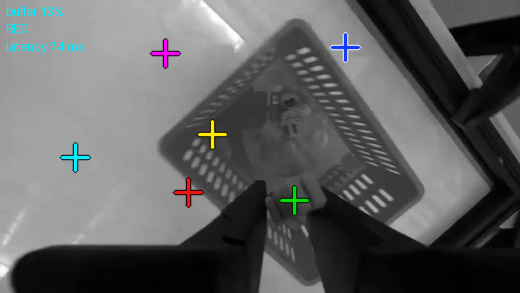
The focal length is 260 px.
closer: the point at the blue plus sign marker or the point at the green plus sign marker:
The point at the green plus sign marker
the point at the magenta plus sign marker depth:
21.7 cm
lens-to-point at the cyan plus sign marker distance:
22.6 cm
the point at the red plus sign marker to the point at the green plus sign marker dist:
17.7 cm
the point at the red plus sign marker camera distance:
24.2 cm
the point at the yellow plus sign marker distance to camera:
21.7 cm
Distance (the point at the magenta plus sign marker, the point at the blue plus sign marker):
15.3 cm
